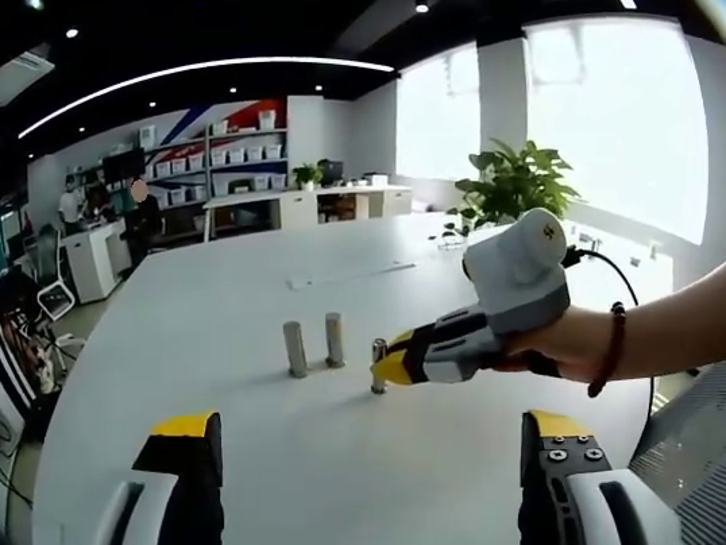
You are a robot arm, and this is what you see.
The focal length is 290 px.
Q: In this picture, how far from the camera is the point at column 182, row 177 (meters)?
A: That's 4.14 m.
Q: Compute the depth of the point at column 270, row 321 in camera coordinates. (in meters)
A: About 0.43 m from the camera.
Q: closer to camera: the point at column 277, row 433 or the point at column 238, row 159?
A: Pretty sure it's the point at column 277, row 433.
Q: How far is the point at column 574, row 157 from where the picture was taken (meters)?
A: The point at column 574, row 157 sits about 1.88 m away.
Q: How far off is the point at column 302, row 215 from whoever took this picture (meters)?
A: The camera is 2.93 m from the point at column 302, row 215.
